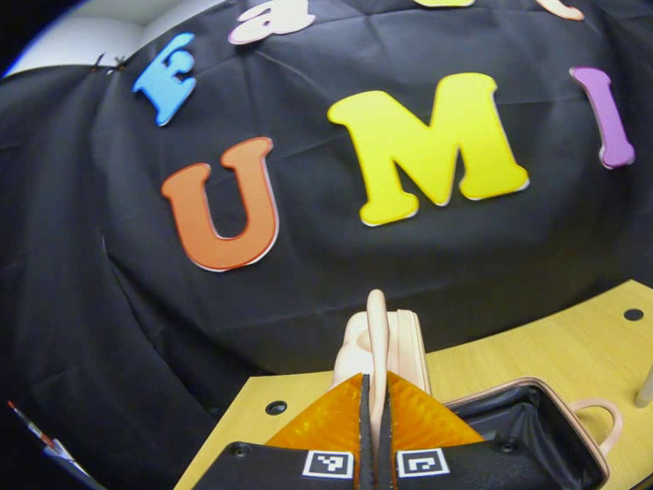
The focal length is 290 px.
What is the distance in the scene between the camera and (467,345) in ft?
1.706

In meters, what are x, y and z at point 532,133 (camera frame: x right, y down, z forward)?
(0.399, -0.265, 0.417)

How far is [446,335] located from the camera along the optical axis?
1.764ft

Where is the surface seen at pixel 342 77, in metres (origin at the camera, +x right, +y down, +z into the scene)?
(0.015, -0.388, 0.485)

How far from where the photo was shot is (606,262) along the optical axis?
431 millimetres

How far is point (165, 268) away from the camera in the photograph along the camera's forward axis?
63.6 centimetres

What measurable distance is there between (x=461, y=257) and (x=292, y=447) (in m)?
0.505

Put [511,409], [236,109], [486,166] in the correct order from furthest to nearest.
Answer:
[236,109], [486,166], [511,409]

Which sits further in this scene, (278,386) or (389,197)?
(278,386)

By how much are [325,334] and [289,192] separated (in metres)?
0.346

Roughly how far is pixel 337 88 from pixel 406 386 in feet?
1.881

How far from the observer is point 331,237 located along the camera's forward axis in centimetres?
54.5

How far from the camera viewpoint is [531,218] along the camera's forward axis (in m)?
0.448

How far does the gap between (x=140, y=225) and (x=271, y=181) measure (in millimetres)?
392

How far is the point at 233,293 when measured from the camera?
0.613 meters

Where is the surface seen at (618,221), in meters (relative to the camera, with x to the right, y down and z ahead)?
(0.683, -0.077, 0.400)

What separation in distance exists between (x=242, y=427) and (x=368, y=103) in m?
0.764

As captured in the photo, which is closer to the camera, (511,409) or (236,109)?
(511,409)

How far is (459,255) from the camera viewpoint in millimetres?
494

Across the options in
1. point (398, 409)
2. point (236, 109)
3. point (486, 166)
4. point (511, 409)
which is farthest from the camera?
point (236, 109)

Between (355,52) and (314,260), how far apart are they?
1.674 ft

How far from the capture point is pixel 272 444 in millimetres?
73

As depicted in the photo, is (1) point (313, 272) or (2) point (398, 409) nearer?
(2) point (398, 409)
